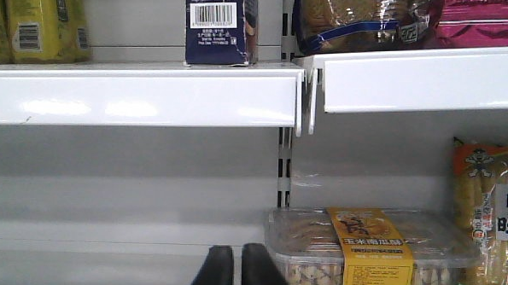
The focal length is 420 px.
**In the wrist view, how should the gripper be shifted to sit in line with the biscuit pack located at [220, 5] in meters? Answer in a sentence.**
The move is 0.008 m to the left and 0.073 m up.

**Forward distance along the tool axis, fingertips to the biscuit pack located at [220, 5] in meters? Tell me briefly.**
0.200 m or so.

